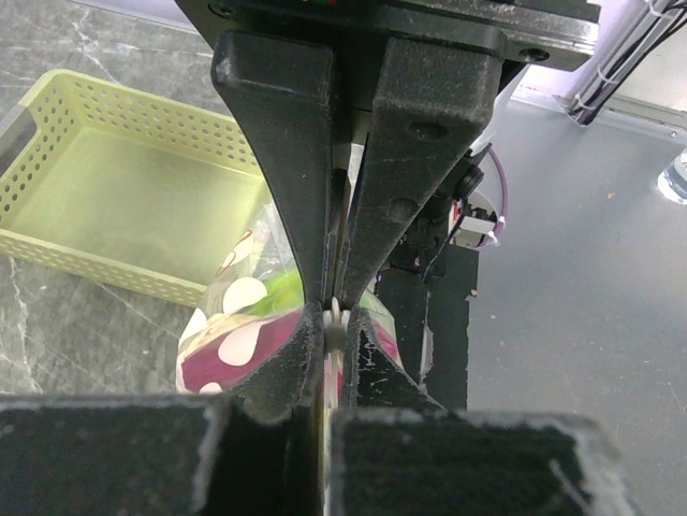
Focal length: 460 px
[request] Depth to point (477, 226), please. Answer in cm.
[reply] The depth is 60.2 centimetres.
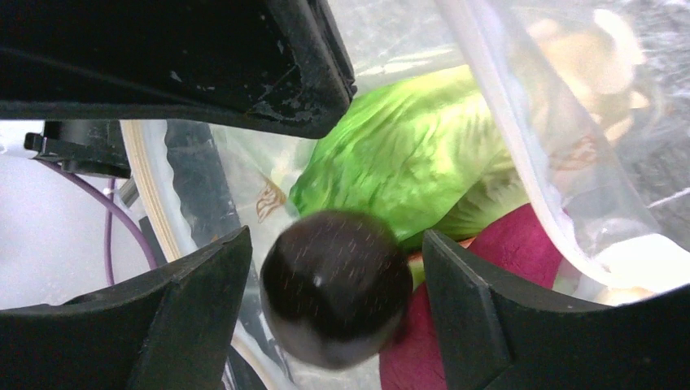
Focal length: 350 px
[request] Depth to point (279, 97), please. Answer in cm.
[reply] The depth is 6.3 centimetres.
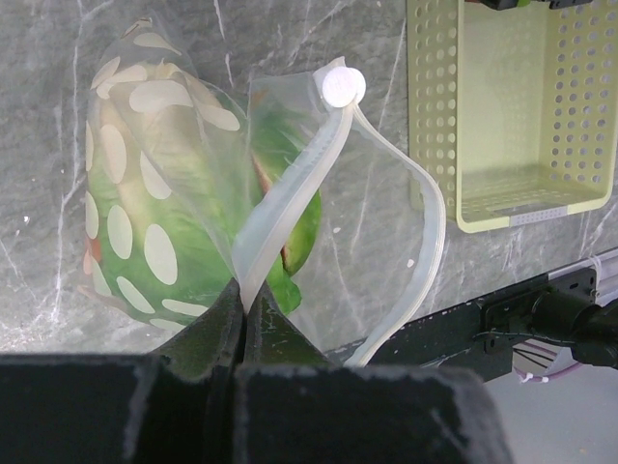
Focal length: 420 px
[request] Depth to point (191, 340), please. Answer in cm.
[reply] The depth is 8.6 centimetres.
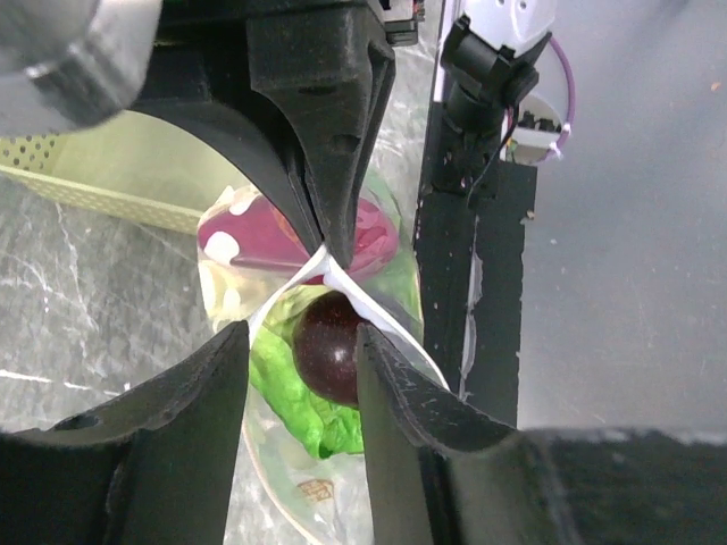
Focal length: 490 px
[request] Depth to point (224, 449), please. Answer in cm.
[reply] The depth is 10.7 centimetres.
